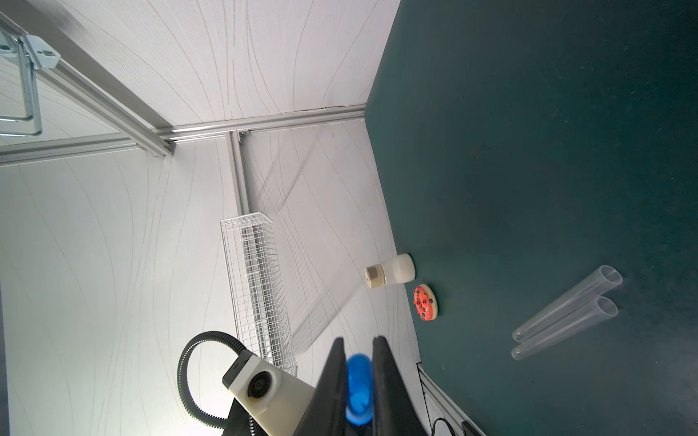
pixel [346, 367] z distance from camera (meters): 0.077
direct distance pixel [346, 367]–pixel [243, 328] (meters): 0.651
pixel [324, 229] range from camera (meters): 0.691
